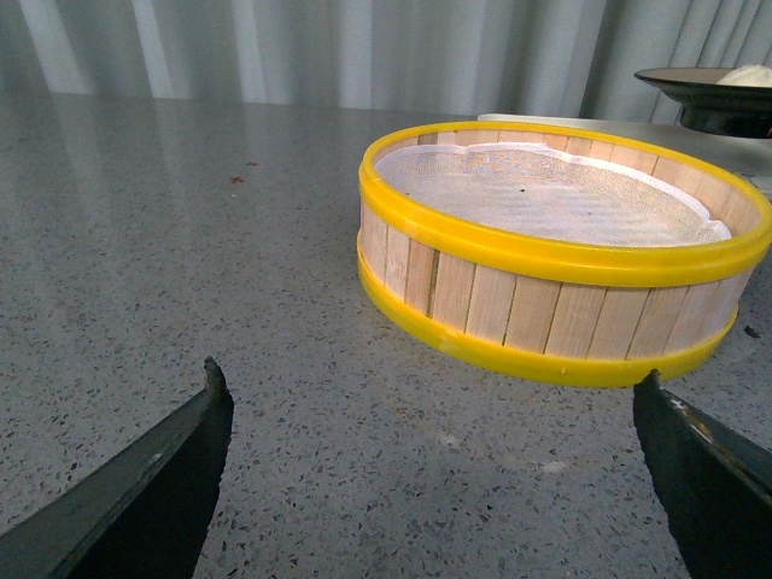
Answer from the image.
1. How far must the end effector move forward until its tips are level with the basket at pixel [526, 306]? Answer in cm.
9.5
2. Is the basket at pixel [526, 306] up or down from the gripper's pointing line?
down
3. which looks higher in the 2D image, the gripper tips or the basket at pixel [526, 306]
the basket at pixel [526, 306]
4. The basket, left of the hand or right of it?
right
